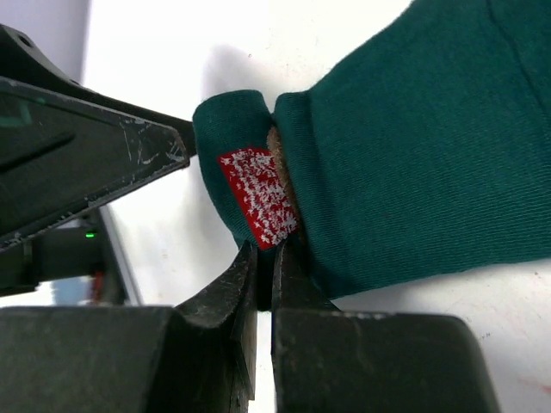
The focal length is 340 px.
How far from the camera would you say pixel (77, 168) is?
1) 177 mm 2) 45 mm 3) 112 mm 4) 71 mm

3

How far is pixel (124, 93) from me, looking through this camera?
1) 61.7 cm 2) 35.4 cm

2

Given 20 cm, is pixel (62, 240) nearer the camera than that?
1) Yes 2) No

2

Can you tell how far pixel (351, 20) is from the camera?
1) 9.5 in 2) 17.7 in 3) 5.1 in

3

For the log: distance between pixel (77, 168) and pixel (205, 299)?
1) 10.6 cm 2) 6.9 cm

2

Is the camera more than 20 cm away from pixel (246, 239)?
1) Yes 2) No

2

